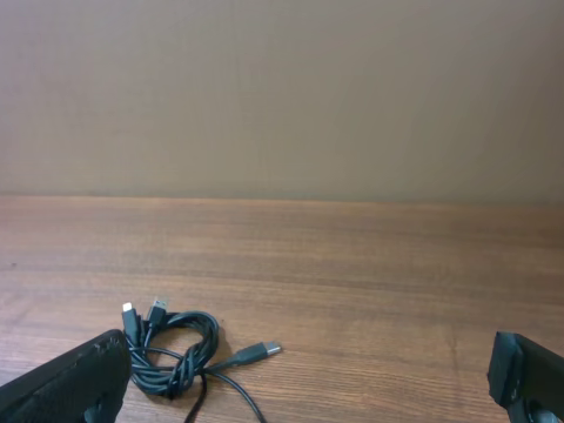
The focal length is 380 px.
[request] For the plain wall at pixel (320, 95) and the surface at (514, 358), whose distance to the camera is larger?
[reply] The plain wall at pixel (320, 95)
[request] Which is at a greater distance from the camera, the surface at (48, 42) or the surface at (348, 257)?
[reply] The surface at (48, 42)
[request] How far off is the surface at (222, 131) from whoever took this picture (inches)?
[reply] 25.4 inches
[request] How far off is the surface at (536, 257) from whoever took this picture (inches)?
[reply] 17.2 inches
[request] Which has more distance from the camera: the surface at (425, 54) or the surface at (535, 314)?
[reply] The surface at (425, 54)
